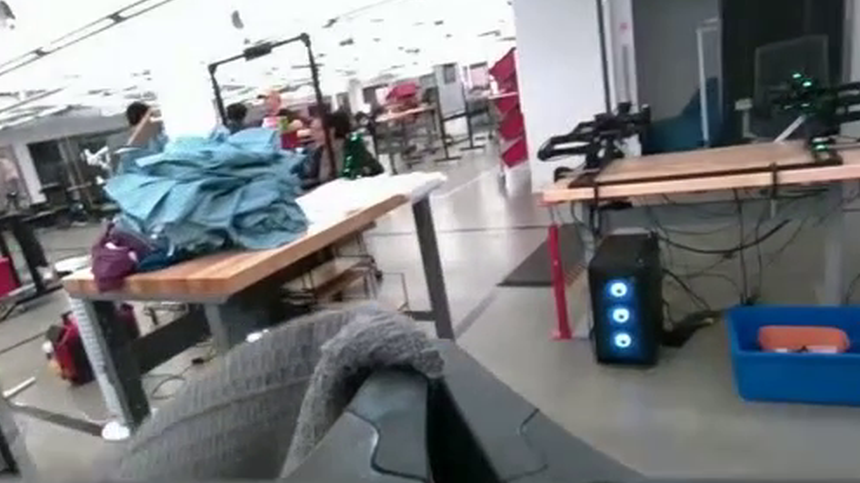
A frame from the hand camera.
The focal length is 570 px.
the cloth at pixel (205, 195) max extent ... 0.55 metres.
the cloth at pixel (205, 195) range from camera ... 1.60 metres.
